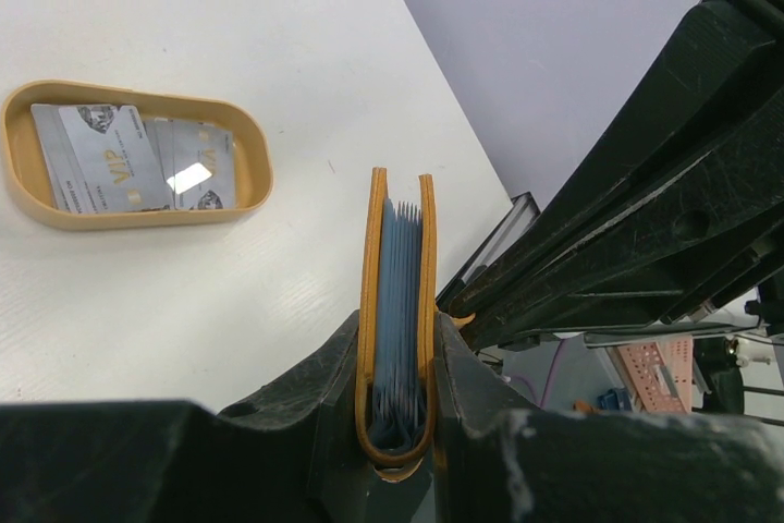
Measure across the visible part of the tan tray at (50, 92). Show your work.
Real size ≈ 10.9 cm
Edges: (136, 92), (136, 226)
Apparent size = 226 − 92 = 134 px
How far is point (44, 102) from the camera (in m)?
0.343
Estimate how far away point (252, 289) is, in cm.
44.6
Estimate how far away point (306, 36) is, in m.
0.556
